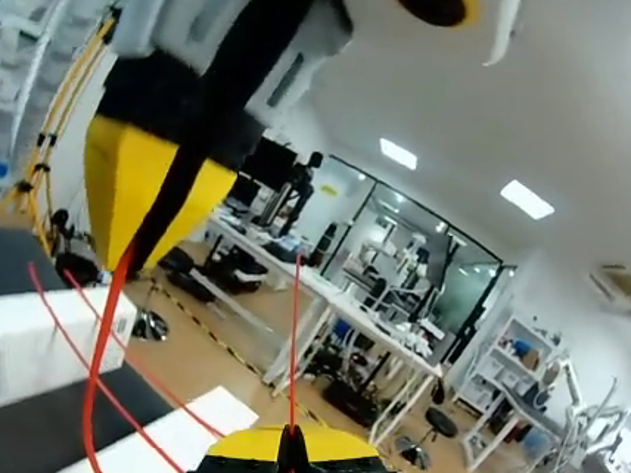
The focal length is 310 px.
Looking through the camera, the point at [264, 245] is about 1.98 m away.
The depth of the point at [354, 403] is 2.11 m.
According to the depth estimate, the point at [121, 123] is 0.07 m from the camera.
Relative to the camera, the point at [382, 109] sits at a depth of 3.56 m.
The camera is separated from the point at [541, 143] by 2.02 m.
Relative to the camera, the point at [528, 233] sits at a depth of 3.68 m.
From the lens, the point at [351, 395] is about 2.19 m away.
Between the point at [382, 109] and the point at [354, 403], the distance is 3.22 m.
